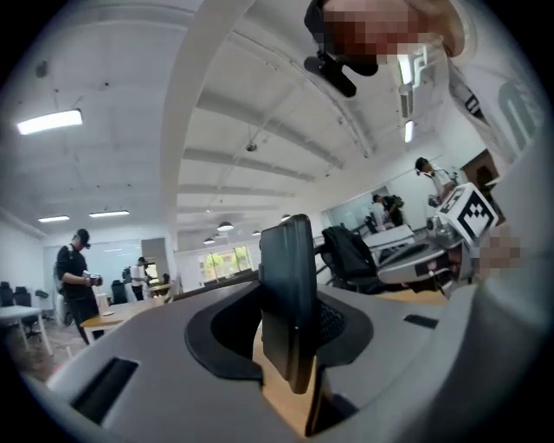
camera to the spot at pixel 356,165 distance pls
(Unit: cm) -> Around 512.6 cm.
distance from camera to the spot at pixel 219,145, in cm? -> Around 292.6 cm.
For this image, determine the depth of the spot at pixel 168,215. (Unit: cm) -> Around 210.5 cm.
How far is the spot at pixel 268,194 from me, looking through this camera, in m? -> Around 6.244 m.
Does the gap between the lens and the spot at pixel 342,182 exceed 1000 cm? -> Nope.
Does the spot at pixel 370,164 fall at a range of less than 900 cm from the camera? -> Yep.
